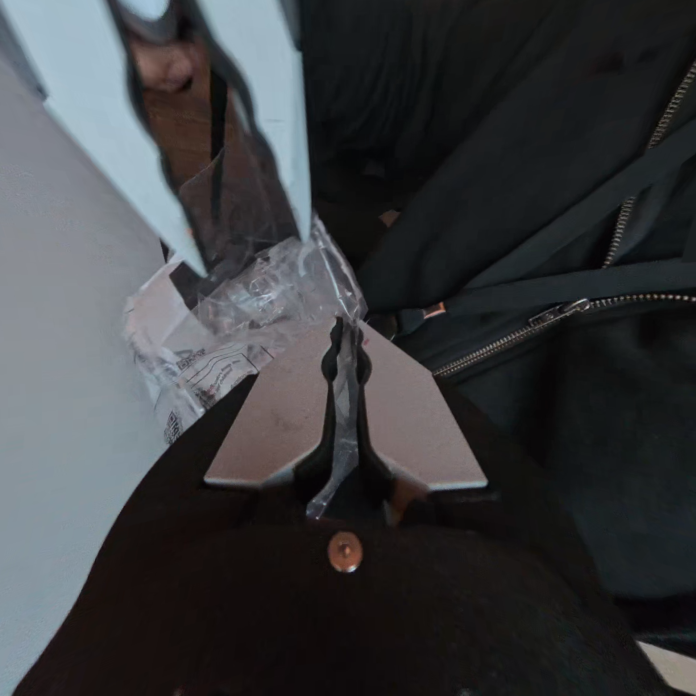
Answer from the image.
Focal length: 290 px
| camera depth of point 135,306 (mm) | 142 |
| larger camera distance point 256,216 or point 436,224 | point 436,224 |
| camera range to point 10,336 (mm) | 179 |
| point 10,336 to point 256,216 dist (mm) | 169 |
| d(point 59,356, point 135,306) (mm) | 94 |
| estimated depth of point 643,431 (mm) | 135 |
